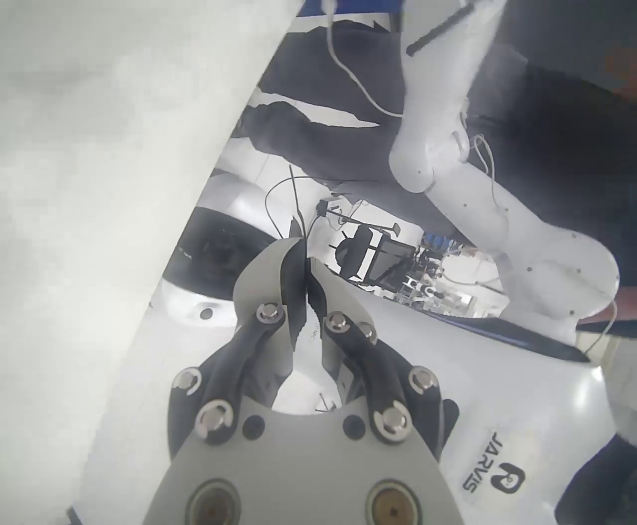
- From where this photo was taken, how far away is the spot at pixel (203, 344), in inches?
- About 56.0in
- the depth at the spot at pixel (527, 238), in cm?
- About 34.0cm
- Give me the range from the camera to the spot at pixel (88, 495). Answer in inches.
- About 44.1in
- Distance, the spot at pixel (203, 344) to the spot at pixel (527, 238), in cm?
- About 154.3cm
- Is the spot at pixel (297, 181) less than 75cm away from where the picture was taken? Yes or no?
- No
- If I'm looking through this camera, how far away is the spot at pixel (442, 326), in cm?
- About 35.1cm
